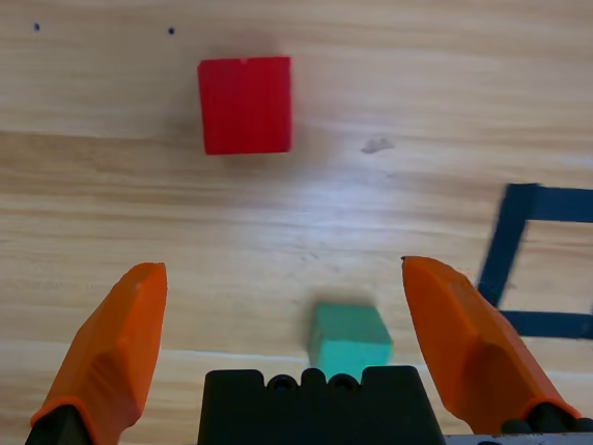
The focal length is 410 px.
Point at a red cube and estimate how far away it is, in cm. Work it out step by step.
Location: (246, 92)
Opposite edges: (243, 59), (246, 152)
Apparent size = √((246 - 243)² + (152 - 59)²) = 93 px
Physical size ≈ 3.9 cm
Depth = focal length · physical size / apparent size = 410 · 3.9 / 93 = 17.2 cm
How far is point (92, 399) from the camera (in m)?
0.088
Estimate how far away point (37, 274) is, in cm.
25.6
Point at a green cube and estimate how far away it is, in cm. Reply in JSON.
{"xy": [349, 339], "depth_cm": 22.8}
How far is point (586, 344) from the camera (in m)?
0.274
